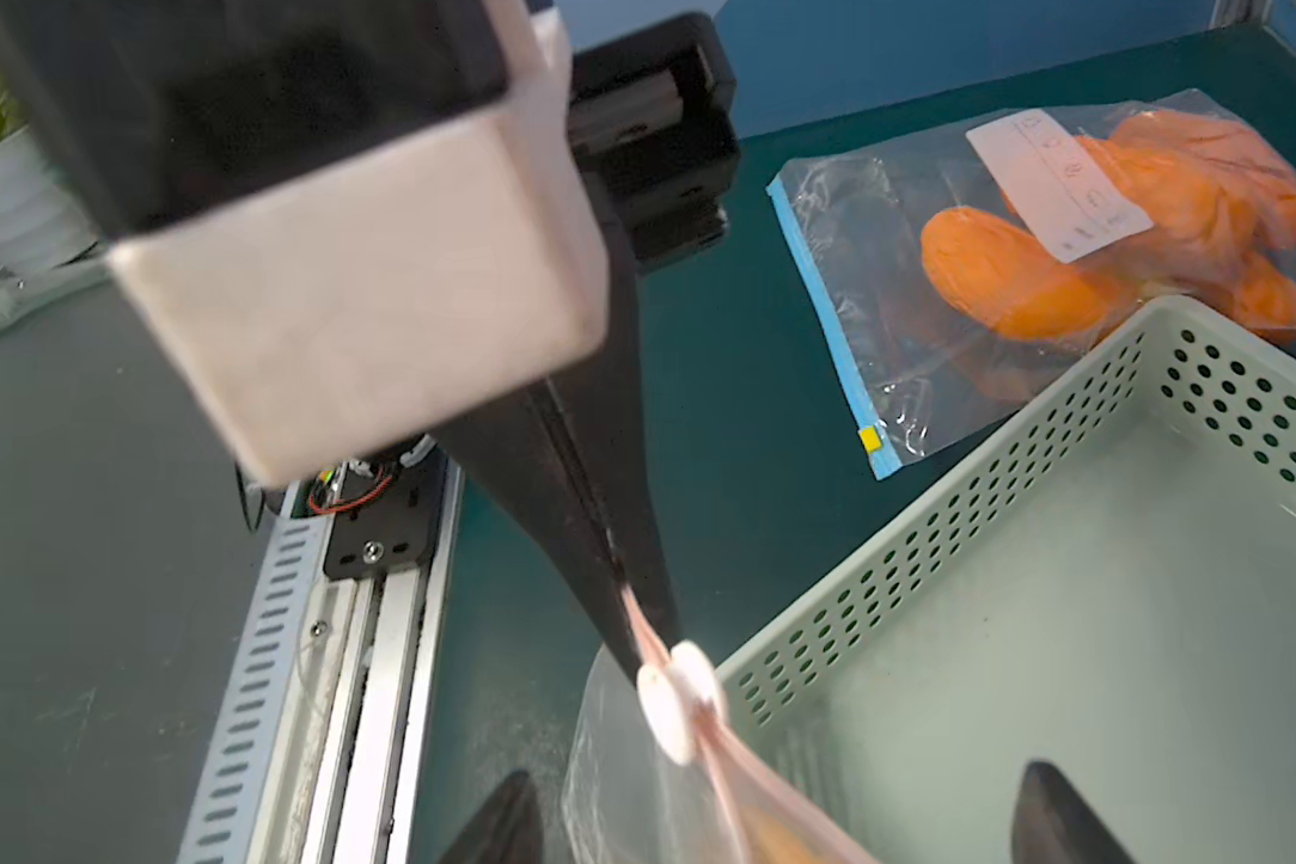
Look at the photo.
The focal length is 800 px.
**Could a parallel gripper set to 8 centimeters close around the white label? Write 1 for yes and 0 for no.**
1

**What's the z-distance of the white label from the camera, in cm?**
50.9 centimeters

